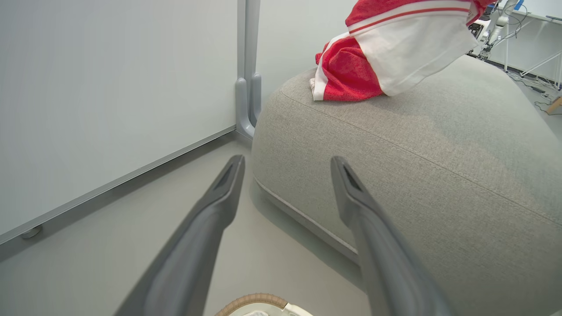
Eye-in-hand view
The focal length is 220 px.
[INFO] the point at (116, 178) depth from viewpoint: 0.50 meters
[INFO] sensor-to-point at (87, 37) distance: 0.34 meters
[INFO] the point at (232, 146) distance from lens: 0.77 meters
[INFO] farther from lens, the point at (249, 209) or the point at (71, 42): The point at (249, 209)
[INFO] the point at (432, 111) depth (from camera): 0.35 meters
